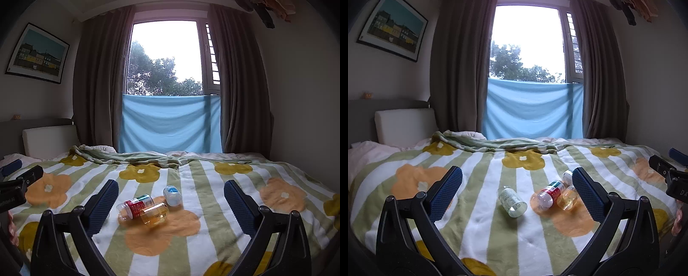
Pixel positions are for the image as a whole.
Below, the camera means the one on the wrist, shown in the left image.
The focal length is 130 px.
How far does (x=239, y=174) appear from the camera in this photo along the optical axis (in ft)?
1.951

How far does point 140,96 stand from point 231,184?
130.1 centimetres

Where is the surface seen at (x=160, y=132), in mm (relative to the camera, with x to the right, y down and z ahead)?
(-96, -124, 1291)

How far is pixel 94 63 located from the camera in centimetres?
96.5

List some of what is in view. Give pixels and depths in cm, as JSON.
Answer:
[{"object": "amber bottle", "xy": [154, 213], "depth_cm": 34.6}, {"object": "red-labelled bottle", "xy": [135, 207], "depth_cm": 36.3}, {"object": "blue-labelled bottle", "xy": [173, 195], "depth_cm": 44.2}]

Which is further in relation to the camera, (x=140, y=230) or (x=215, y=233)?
(x=140, y=230)

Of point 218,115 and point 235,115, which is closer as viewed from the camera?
point 235,115

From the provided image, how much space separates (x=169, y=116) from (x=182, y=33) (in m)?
1.083

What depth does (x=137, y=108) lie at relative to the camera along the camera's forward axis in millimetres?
1252

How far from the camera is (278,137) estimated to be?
2.957ft

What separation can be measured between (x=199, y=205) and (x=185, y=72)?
1281mm

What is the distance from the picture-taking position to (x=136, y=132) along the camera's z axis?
1287 mm

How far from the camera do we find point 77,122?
1.068 m

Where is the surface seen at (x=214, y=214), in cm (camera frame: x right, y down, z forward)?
(15.0, 23.8, 37.5)

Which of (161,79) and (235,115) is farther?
(161,79)

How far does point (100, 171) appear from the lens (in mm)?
690

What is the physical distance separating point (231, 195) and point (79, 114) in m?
1.414

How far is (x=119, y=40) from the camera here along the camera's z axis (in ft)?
3.127
